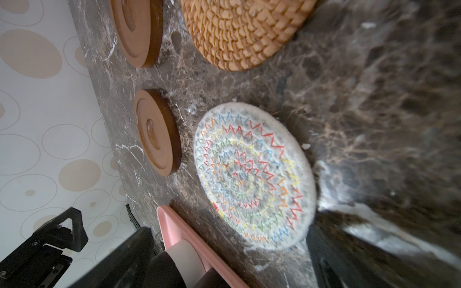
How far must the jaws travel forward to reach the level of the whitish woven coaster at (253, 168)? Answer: 29 millimeters
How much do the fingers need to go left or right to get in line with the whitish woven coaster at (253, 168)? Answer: 17 millimeters to the right
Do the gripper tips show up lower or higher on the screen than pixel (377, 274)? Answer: higher
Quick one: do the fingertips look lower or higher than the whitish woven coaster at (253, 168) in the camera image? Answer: lower
